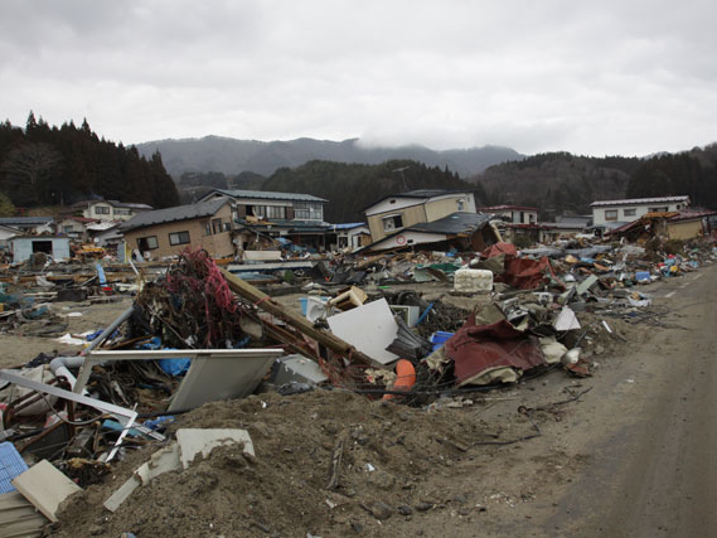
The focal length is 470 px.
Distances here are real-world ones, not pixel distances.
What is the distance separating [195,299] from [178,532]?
4019 millimetres

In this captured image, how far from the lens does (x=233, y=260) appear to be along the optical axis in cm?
2644

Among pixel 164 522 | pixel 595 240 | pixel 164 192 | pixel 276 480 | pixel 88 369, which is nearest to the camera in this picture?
pixel 164 522

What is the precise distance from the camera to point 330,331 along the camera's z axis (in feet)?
23.7

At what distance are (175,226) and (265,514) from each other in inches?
1329

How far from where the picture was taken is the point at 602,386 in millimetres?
5881

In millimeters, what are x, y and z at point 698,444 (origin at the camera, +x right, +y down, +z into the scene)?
(2977, 1532, 4002)

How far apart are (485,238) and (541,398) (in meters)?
27.6

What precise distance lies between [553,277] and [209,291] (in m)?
11.2

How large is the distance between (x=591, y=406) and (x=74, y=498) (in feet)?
16.3

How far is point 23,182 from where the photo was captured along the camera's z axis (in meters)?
52.3

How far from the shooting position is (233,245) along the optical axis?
33.2 m

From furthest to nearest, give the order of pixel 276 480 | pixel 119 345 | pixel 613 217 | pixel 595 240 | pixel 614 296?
pixel 613 217
pixel 595 240
pixel 614 296
pixel 119 345
pixel 276 480

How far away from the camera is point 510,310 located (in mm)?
7316

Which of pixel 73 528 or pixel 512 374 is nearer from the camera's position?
pixel 73 528

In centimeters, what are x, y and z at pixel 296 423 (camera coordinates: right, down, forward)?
(-56, 140, 427)

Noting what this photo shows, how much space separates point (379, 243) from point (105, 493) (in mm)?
30937

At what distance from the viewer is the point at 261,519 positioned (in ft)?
9.70

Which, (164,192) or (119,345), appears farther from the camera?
(164,192)

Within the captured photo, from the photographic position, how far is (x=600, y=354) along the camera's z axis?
7191 millimetres

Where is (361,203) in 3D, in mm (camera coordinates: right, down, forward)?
(410, -9569, 68463)

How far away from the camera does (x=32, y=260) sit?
85.1 ft
